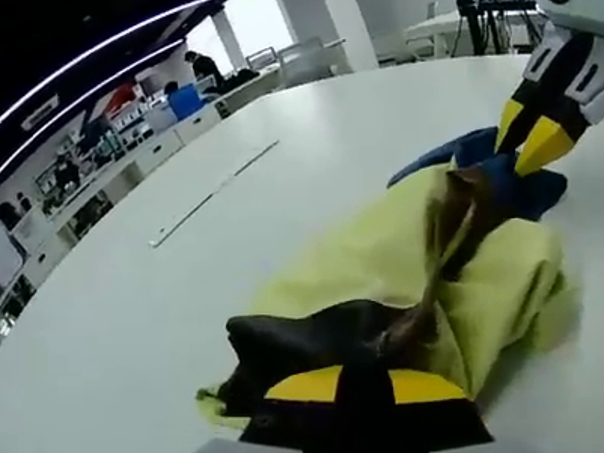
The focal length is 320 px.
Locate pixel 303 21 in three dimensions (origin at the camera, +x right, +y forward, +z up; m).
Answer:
(-0.108, 3.872, 2.908)

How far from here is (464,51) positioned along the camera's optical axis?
1882mm

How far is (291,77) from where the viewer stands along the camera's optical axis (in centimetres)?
287.5

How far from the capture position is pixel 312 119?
24.09 inches

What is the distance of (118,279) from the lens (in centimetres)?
43.2

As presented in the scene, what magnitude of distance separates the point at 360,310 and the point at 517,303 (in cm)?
7.3

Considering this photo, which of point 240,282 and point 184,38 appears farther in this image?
point 184,38

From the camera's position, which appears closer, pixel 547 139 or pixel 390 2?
pixel 547 139

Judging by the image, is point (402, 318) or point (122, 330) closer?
point (402, 318)

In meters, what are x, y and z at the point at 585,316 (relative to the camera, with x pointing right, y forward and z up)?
(0.150, 0.115, -0.049)

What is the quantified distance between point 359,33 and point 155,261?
15.173ft

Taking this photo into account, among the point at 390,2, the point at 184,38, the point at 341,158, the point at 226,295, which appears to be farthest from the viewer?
the point at 184,38

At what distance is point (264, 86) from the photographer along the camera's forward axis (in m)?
2.865

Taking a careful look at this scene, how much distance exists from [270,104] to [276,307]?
0.908m

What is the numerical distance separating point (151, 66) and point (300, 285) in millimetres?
7841

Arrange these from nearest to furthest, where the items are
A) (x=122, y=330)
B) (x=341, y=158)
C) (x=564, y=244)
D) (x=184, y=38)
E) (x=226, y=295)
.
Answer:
(x=564, y=244) → (x=226, y=295) → (x=122, y=330) → (x=341, y=158) → (x=184, y=38)

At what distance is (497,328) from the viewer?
0.119 metres

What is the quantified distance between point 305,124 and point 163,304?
1.420 ft

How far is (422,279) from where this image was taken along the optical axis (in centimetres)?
15.5

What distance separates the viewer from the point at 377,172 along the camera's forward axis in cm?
33.3

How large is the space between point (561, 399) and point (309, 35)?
4.794m

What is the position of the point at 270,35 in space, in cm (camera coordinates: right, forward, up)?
(-72.0, 505.0, 345.8)

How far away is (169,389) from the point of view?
21.4 cm
